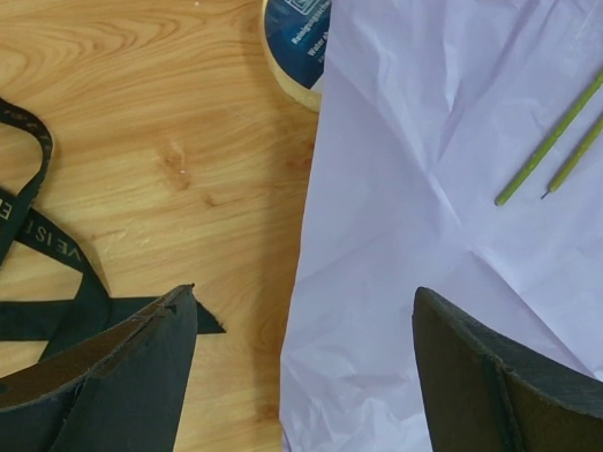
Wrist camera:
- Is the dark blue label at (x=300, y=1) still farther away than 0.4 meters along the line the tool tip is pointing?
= no
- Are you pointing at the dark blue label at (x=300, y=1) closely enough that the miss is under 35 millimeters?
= yes
